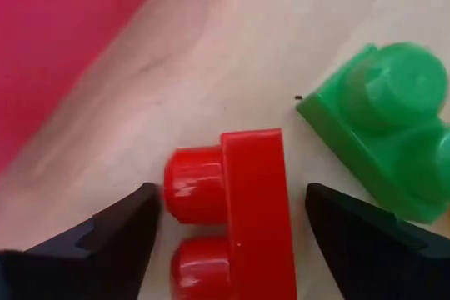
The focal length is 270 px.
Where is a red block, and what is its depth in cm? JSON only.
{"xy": [225, 178], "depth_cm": 7.7}
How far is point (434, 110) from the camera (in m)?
0.077
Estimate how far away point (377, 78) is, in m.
0.078
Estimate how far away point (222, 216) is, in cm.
8.4
